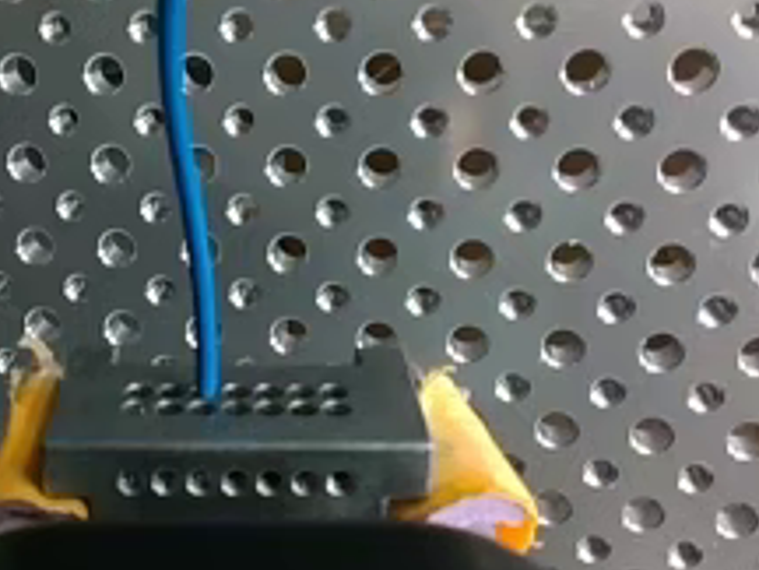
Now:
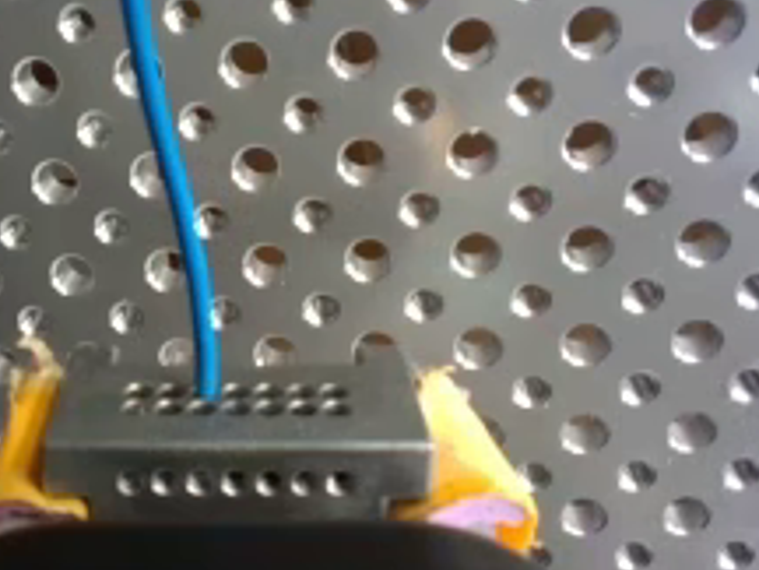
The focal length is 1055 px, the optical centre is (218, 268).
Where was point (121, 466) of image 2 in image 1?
moved
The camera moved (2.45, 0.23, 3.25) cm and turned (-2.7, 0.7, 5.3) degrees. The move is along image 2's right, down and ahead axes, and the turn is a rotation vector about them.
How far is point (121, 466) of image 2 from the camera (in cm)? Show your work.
In image 1: it moved, so can't triangulate
Depth ≈ 11.0 cm
